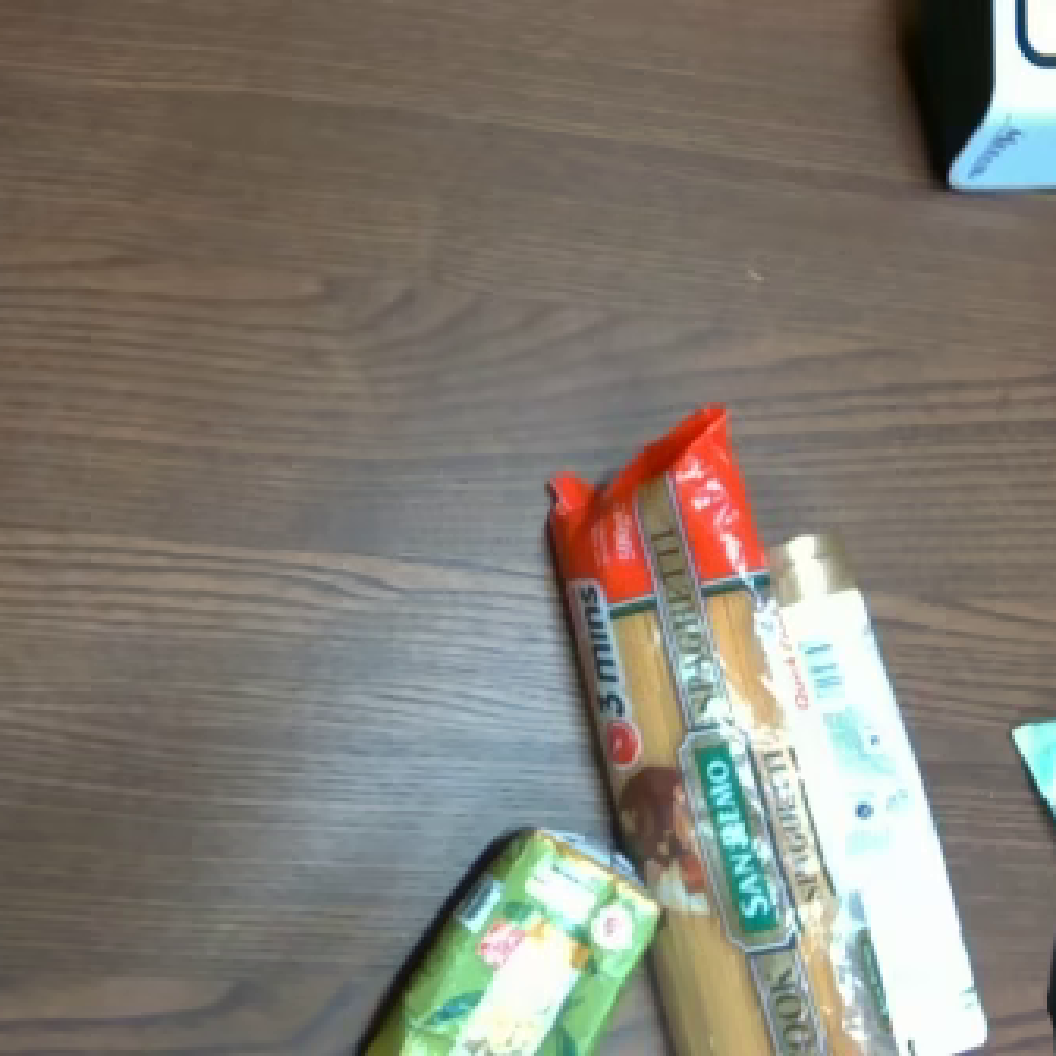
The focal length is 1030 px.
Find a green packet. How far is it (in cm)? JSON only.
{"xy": [476, 1054], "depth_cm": 35.0}
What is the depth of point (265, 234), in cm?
44.2
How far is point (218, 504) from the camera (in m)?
0.41
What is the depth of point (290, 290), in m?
0.44
